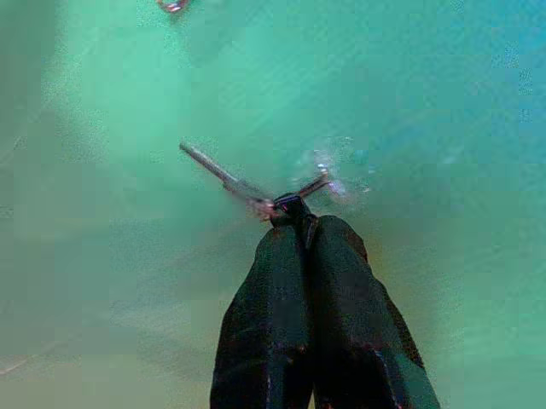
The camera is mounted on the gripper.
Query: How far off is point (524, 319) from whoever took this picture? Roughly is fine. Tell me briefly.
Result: Approximately 3 inches.
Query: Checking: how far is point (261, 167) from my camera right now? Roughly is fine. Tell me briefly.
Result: About 4 inches from the camera.
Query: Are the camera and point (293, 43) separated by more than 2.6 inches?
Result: yes
